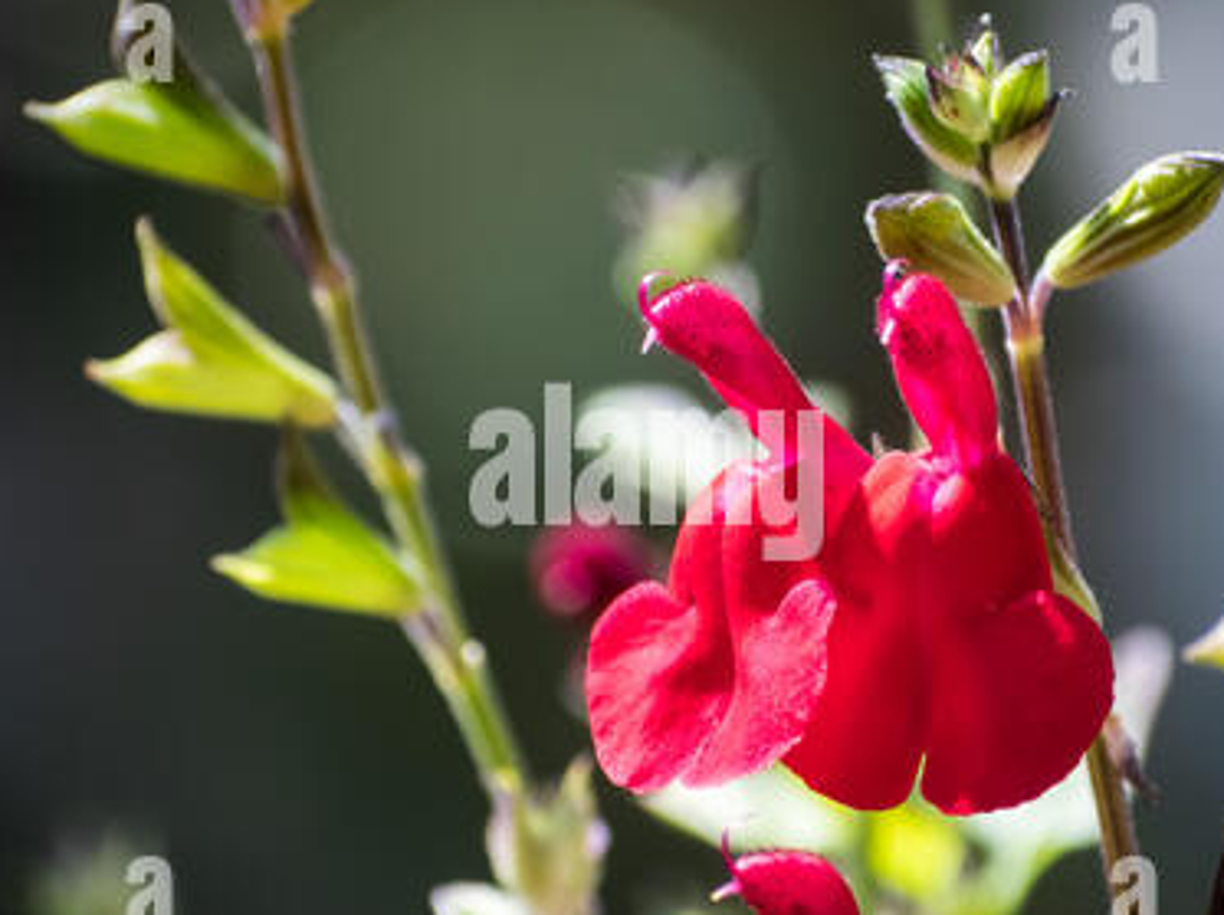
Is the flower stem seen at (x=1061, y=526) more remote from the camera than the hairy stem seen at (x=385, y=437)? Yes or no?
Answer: No.
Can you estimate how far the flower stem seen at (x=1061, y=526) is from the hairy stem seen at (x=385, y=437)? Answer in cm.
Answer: 5 cm.
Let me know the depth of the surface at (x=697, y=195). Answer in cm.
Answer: 21 cm.
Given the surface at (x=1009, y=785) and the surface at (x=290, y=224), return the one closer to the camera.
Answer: The surface at (x=1009, y=785).
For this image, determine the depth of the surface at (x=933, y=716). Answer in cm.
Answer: 13 cm.
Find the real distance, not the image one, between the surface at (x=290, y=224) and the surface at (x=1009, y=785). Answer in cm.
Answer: 6 cm.
